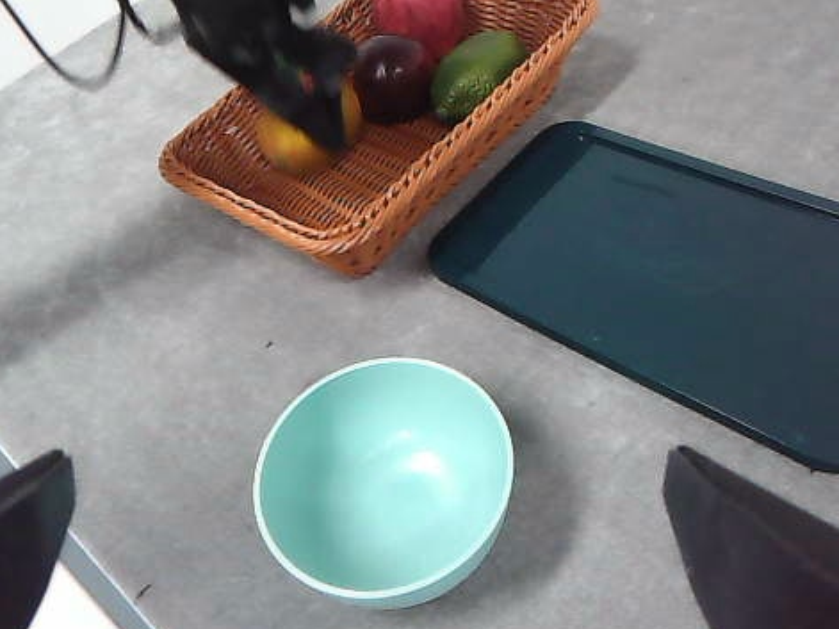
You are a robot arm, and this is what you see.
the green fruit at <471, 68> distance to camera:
54 cm.
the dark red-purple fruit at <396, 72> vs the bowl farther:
The dark red-purple fruit.
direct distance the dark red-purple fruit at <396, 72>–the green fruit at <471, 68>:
5 cm.
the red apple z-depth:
59 cm.
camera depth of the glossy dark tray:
45 cm.
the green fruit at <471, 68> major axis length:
8 cm.
